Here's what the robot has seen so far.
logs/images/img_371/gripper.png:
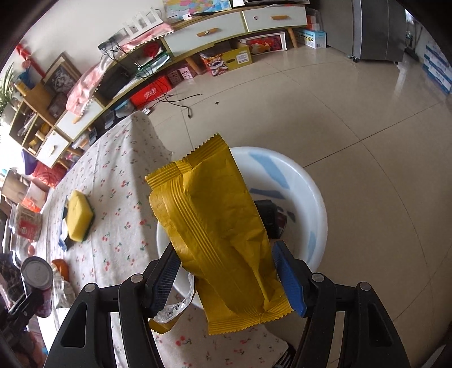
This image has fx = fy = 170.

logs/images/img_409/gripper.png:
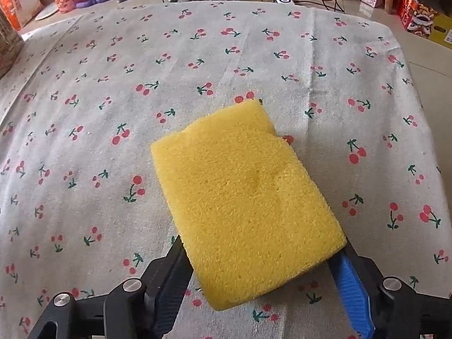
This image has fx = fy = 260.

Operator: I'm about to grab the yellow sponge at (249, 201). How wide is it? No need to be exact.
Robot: Around 0.06 metres.
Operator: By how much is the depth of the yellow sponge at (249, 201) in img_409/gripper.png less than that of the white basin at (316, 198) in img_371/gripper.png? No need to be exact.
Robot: 0.05 metres.
